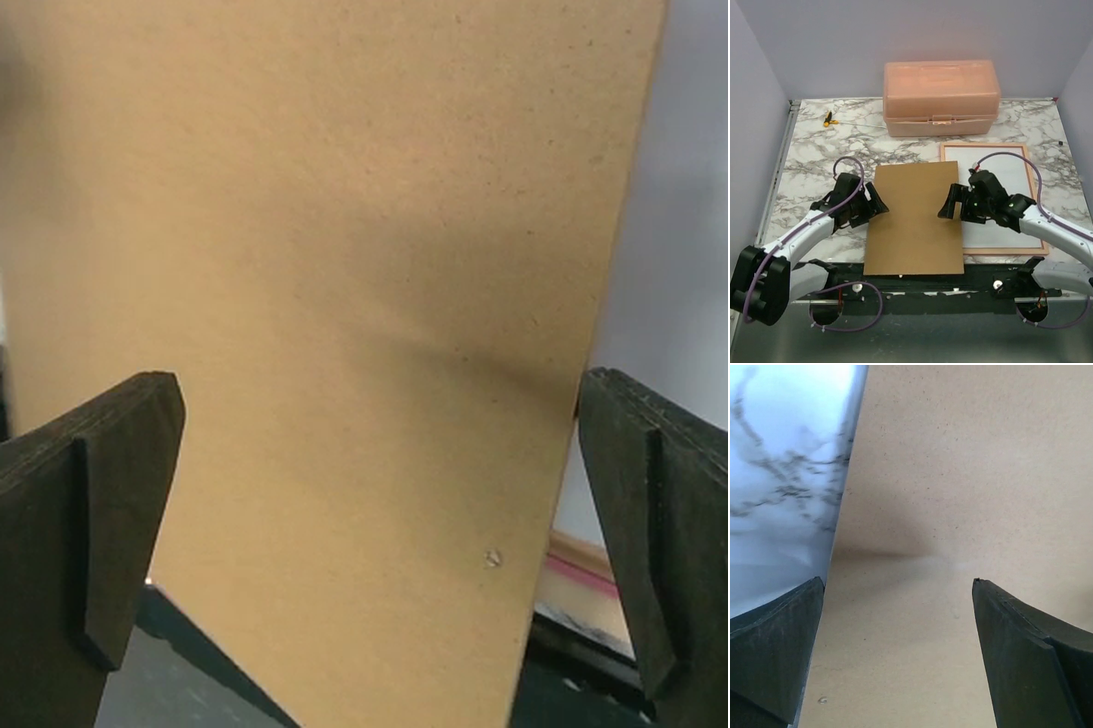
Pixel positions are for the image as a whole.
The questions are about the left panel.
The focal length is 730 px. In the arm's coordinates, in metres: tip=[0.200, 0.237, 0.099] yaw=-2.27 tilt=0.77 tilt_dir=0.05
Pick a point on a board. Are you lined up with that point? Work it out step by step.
Board: pixel (310, 125)
Where the gripper would land if lowered straight down: (445, 344)
Offset right in the image ≈ -0.041 m
Offset up in the image ≈ 0.048 m
Image right, in the arm's axes = (cos(yaw), sin(yaw)) = (cos(-2.27), sin(-2.27)) = (-0.644, -0.765)
Image up, in the arm's axes = (-sin(yaw), cos(yaw)) = (0.765, -0.644)
Move = offset right · image right + offset up · image up = -0.041 · (-0.644, -0.765) + 0.048 · (0.765, -0.644) = (0.063, 0.000) m
Goal = tip + move = (0.200, 0.237) + (0.063, 0.000) = (0.263, 0.237) m
Length of the move = √(0.063² + 0.000²) = 0.063 m
Lined up (within 0.02 m)? 0.063 ≥ 0.02, so no
